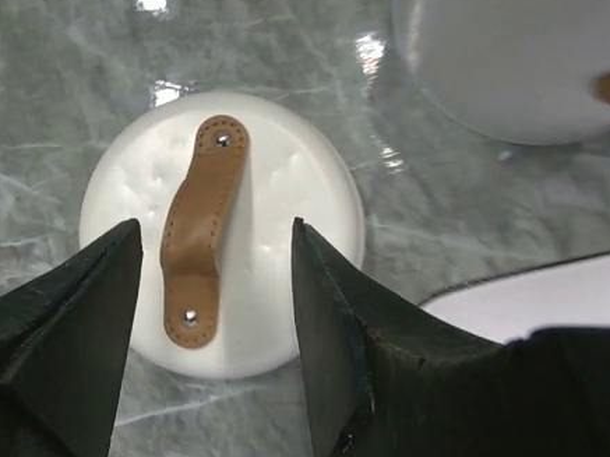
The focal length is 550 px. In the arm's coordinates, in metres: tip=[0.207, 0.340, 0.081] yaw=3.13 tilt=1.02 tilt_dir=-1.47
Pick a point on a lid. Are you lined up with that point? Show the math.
Lid: at (313, 197)
Where the gripper would land if lowered vertically: (242, 235)
Error right in the picture ~ 0.025 m
Error up in the picture ~ 0.013 m
Picture right, in the arm's axes = (cos(yaw), sin(yaw)) = (cos(3.13), sin(3.13)) = (-1.000, 0.012)
Picture up, in the arm's axes = (-sin(yaw), cos(yaw)) = (-0.012, -1.000)
Move = error right * picture right + error up * picture up = 0.025 * (-1.000, 0.012) + 0.013 * (-0.012, -1.000) = (-0.025, -0.013) m
New position = tip + move = (0.207, 0.340) + (-0.025, -0.013) = (0.182, 0.327) m
Distance to move = sqrt((-0.025)**2 + (-0.013)**2) = 0.028 m
Lined up (within 0.02 m)? 0.028 >= 0.02, so no
